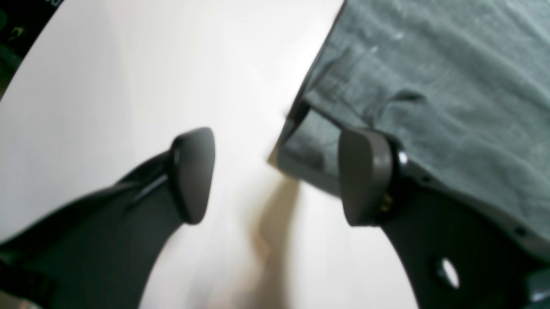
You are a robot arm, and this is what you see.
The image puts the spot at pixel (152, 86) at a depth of fifteen centimetres.
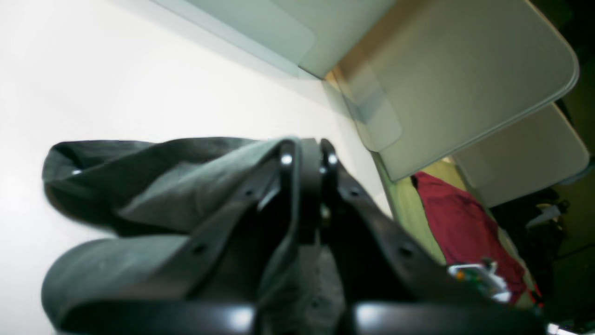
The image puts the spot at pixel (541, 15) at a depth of fifty-one centimetres.
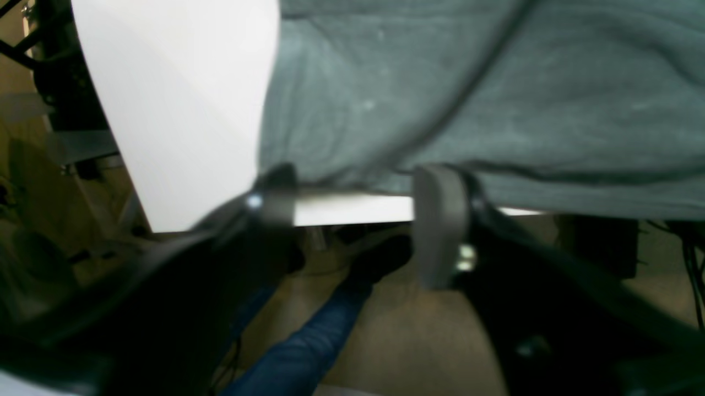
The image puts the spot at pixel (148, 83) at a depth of twenty-two centimetres.
